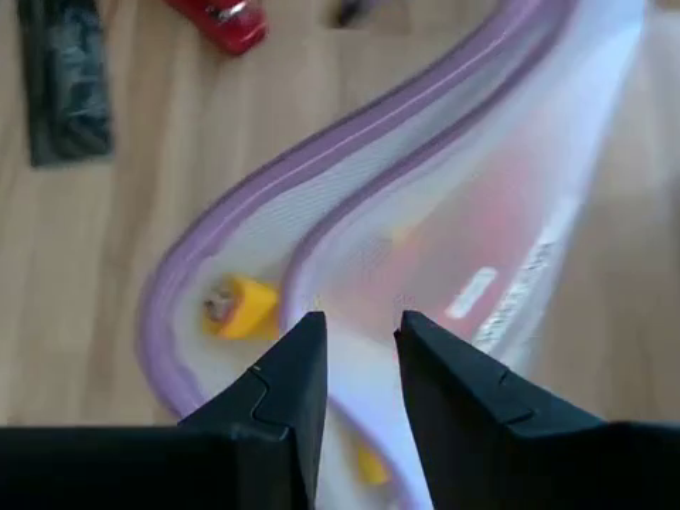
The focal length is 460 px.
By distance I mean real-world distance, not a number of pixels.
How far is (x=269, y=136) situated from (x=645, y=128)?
1.068ft

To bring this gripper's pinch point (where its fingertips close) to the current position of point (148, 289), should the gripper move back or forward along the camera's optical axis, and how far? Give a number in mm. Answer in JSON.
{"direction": "forward", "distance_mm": 190}

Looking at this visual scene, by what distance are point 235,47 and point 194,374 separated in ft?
0.783

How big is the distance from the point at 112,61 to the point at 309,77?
0.147 m

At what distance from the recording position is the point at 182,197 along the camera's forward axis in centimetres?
31.8

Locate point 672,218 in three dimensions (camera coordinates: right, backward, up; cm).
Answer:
(27.7, -39.0, 3.0)

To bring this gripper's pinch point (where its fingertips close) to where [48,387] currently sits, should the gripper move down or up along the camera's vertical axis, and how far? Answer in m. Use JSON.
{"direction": "down", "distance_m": 0.063}

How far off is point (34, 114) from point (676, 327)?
1.652ft

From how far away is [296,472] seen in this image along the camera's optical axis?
6.0 centimetres

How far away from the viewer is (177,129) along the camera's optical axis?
329 millimetres

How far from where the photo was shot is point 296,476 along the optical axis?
0.060m

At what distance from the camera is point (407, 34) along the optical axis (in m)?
0.385

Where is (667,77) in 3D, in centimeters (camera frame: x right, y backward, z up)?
(29.8, -42.5, 16.1)

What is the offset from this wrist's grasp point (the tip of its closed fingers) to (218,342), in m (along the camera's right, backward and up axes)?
(-0.086, -0.190, -0.038)

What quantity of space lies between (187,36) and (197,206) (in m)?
0.138

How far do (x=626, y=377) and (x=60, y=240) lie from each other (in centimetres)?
41.6

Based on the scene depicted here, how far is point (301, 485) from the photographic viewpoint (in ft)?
0.207

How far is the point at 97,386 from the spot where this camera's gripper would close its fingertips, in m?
0.241

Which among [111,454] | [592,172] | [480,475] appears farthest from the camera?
[592,172]

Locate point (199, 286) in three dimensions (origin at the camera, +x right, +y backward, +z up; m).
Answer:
(-0.094, -0.303, -0.021)

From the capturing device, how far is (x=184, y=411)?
0.285 m

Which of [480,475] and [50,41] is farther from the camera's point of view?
[50,41]

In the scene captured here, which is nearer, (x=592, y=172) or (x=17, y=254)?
(x=17, y=254)

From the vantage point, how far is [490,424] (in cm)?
6.2

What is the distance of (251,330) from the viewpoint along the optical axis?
11.65 inches

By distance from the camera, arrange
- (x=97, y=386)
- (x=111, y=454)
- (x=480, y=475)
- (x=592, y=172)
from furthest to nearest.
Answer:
(x=592, y=172) → (x=97, y=386) → (x=480, y=475) → (x=111, y=454)
